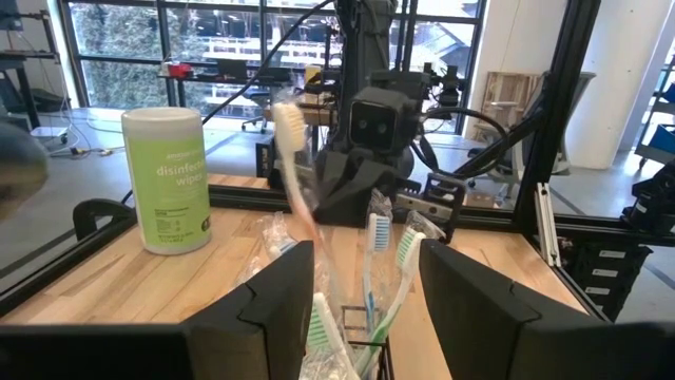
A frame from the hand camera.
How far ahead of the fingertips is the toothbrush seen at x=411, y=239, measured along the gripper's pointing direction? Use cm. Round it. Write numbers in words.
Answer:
Eleven centimetres
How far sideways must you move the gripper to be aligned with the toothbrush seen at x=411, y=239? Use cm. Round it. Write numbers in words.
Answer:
Right: four centimetres
